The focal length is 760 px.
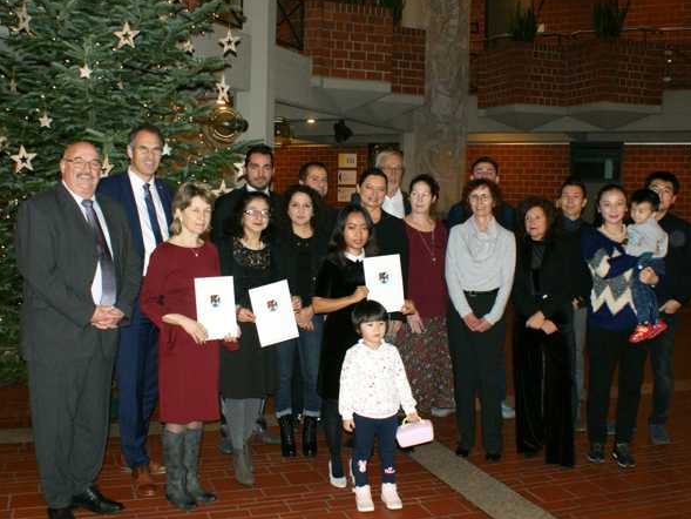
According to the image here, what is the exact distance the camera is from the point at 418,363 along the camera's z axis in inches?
223

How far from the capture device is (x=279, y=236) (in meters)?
4.79

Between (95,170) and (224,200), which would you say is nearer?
(95,170)

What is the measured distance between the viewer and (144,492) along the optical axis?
4.46m

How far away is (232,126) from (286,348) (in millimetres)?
4387

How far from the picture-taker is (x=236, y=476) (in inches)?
184

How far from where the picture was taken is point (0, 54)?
4.99 metres

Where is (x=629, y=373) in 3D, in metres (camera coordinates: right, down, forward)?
(1.92, 0.77, 5.17)

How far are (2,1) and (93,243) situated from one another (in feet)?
6.91

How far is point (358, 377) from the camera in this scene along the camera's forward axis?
4.19 meters

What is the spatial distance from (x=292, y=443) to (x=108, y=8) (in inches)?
128

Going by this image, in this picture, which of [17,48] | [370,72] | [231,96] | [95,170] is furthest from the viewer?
[370,72]

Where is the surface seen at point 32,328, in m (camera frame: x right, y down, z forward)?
(-1.57, 0.34, 3.79)

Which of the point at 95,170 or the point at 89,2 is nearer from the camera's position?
the point at 95,170

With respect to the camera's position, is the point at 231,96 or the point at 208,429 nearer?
the point at 208,429

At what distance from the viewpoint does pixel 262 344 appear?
447 cm

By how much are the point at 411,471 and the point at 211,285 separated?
1.92 m

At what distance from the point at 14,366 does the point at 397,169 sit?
3154 mm

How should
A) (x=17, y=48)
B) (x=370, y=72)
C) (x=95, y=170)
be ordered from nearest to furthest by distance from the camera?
(x=95, y=170) → (x=17, y=48) → (x=370, y=72)

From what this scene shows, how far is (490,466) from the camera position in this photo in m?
5.09

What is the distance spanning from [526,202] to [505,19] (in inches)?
547

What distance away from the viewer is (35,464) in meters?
4.96

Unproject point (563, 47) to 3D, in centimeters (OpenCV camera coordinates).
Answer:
(414, -402, 1439)
